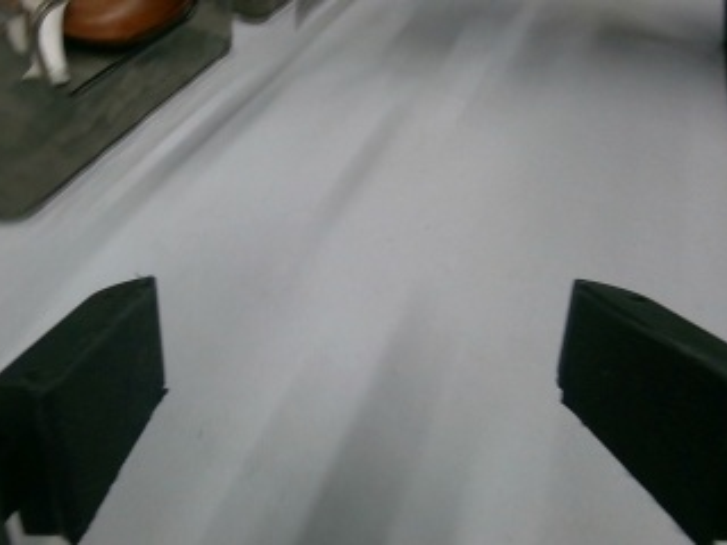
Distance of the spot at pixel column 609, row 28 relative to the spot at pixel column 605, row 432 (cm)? 33.5 centimeters
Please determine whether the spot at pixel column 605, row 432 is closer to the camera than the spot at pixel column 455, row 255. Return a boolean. true
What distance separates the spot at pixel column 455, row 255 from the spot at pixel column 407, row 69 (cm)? 12.9 centimeters
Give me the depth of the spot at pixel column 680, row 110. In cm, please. 28.8 centimeters
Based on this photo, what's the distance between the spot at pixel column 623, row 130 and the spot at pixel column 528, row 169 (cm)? 7.1 centimeters
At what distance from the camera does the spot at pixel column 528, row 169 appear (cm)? 23.4 centimeters
